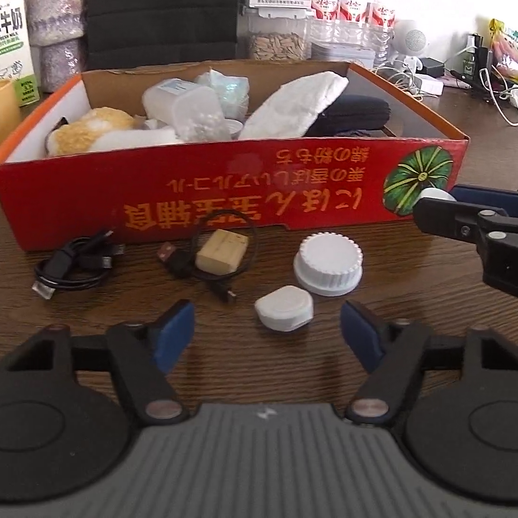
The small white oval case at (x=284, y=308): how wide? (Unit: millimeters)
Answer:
About 29 mm across.
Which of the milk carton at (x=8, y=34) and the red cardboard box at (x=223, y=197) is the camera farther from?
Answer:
That would be the milk carton.
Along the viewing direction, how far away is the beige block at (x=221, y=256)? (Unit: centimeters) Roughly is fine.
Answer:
20 cm from the camera.
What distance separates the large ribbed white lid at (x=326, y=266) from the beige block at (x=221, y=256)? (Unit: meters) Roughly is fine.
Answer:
0.06 m
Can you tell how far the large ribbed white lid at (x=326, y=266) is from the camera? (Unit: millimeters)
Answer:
I'd say 194 mm.
